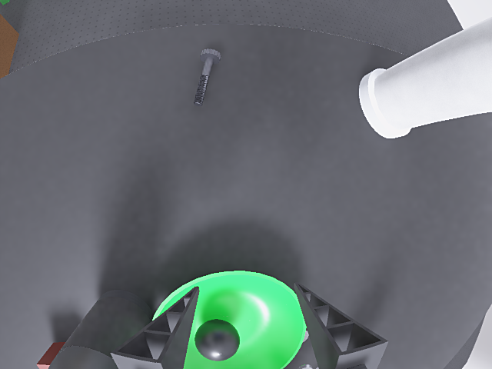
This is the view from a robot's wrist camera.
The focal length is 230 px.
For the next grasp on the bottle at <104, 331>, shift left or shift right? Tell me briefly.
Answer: Measured against the claw, the bottle at <104, 331> lies left.
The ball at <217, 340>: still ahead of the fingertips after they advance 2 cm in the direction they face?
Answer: no
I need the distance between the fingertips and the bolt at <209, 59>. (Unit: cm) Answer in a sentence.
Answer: Right now, the bolt at <209, 59> is 18.6 cm from the gripper tips.
